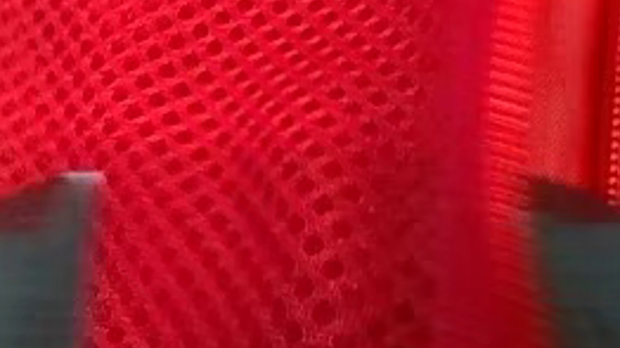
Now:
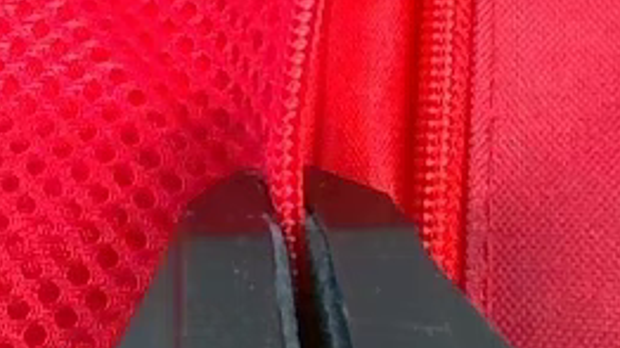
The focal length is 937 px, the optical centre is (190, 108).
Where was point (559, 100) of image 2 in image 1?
out of view
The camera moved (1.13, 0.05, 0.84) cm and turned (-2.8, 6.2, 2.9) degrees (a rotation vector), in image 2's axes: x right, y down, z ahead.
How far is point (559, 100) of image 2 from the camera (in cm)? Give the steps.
Match in image 1: out of view, so can't triangulate
Depth ≈ 9.8 cm
